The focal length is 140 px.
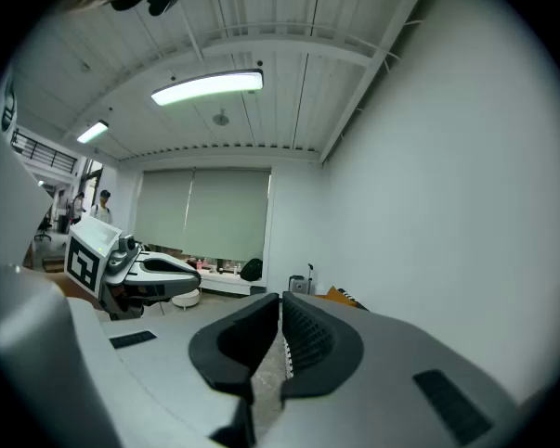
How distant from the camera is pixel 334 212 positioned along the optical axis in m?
2.19

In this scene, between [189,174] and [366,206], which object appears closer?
[366,206]

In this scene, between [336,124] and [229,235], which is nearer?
[336,124]

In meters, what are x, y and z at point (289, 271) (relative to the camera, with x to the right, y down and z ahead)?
(0.178, 0.906, 2.630)

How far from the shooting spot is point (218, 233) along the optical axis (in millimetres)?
2898

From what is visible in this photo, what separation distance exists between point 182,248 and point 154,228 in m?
1.04

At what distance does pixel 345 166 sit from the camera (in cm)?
190.7

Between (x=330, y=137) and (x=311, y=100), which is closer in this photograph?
(x=311, y=100)

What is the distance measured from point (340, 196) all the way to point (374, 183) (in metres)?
0.80

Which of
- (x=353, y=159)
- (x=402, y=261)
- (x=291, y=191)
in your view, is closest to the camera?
(x=402, y=261)

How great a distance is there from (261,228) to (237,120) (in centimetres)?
207.4

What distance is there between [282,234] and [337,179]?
139.2 cm

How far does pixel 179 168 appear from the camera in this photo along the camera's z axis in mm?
3049

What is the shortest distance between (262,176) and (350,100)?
2190mm

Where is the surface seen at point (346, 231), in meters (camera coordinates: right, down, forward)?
(0.867, 0.097, 1.742)

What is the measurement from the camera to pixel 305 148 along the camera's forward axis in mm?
2736

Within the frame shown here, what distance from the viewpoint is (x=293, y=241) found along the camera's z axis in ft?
8.78

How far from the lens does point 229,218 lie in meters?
2.92

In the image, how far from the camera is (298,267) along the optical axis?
2.63 meters

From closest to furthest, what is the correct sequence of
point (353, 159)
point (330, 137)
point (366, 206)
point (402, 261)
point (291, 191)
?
1. point (402, 261)
2. point (366, 206)
3. point (353, 159)
4. point (330, 137)
5. point (291, 191)

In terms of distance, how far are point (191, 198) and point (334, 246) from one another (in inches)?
124.92

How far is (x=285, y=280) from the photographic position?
8.589ft

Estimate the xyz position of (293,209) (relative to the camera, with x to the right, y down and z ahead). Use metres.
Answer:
(0.272, -0.290, 2.740)
